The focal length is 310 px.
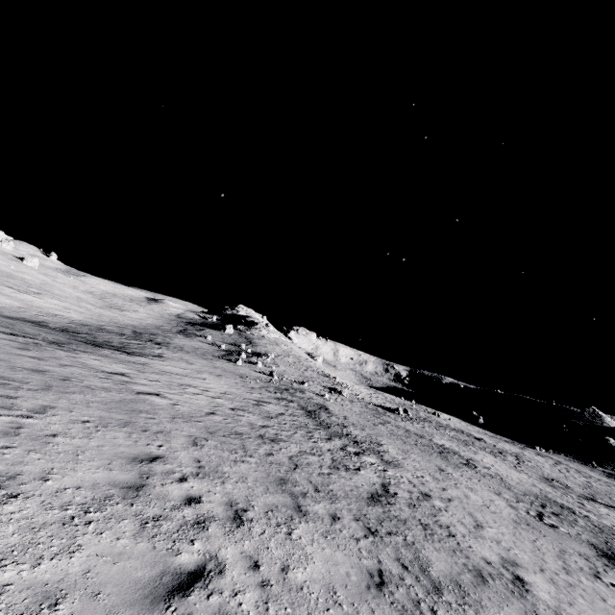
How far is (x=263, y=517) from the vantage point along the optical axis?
695 cm

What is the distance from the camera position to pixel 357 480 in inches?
505

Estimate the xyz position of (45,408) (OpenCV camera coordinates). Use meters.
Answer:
(-6.97, 2.70, 8.18)

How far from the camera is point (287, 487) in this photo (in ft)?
30.7

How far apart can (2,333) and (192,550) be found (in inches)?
695

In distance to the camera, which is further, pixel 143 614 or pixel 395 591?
pixel 395 591

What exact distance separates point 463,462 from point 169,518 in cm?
3031

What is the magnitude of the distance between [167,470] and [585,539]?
70.9 ft

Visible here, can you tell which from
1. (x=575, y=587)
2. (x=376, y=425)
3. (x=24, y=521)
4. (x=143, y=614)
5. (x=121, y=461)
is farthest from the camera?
(x=376, y=425)

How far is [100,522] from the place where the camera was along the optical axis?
188 inches

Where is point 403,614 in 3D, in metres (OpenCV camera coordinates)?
(1.69, 5.42, 5.43)

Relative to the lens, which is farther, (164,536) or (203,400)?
(203,400)

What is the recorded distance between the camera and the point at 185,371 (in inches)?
1101

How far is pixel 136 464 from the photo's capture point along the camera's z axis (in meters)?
7.10

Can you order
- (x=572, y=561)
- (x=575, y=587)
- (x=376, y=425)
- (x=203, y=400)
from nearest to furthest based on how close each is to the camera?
(x=575, y=587) < (x=572, y=561) < (x=203, y=400) < (x=376, y=425)

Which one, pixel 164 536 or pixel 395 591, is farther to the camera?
pixel 395 591

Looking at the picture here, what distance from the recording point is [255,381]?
37.5m

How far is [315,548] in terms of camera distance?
6.52 m

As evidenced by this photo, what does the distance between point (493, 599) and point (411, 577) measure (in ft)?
7.38

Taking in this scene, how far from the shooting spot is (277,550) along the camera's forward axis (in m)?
5.90

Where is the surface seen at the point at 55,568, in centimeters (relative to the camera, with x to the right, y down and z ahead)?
(-303, 313, 369)

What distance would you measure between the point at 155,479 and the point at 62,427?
2860 mm

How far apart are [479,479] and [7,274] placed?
77071 millimetres
